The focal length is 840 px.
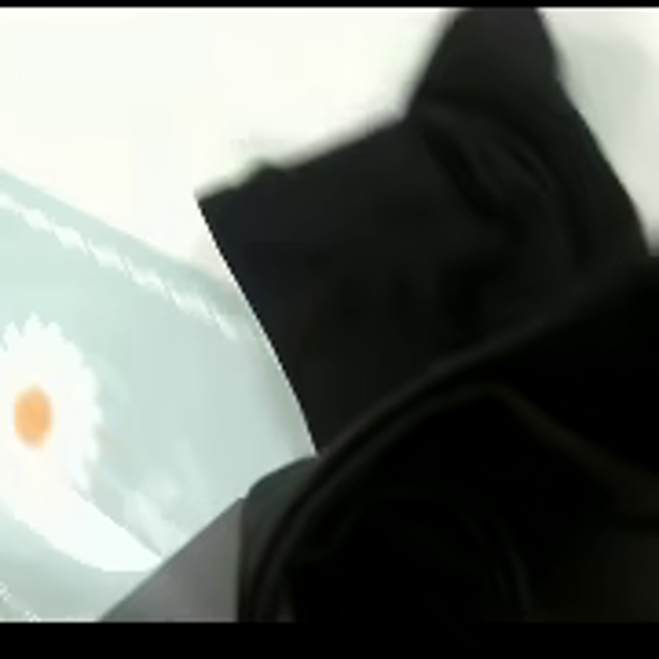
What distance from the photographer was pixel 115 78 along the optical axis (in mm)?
506

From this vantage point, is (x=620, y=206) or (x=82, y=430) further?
(x=82, y=430)

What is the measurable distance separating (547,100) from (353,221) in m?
0.098

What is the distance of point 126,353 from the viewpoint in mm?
495

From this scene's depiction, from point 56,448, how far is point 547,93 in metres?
0.358

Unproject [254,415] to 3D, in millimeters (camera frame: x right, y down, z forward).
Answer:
(-40, 46, 441)

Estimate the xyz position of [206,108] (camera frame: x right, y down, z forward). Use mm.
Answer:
(-68, -123, 467)

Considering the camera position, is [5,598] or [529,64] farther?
[5,598]

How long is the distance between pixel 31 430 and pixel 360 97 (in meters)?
0.305

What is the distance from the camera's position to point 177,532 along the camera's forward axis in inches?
18.53

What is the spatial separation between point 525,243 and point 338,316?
0.092m

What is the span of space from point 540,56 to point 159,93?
0.737 feet

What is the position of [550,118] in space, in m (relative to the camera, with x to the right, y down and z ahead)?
(0.091, -0.087, 0.362)

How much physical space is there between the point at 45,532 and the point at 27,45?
12.72 inches

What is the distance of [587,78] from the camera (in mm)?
357

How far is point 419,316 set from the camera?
0.387 m

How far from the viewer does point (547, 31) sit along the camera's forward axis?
14.26 inches

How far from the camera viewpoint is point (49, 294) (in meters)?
0.533

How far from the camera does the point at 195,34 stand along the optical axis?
47.4 centimetres

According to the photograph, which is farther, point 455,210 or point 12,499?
point 12,499

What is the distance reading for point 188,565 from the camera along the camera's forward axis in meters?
0.150
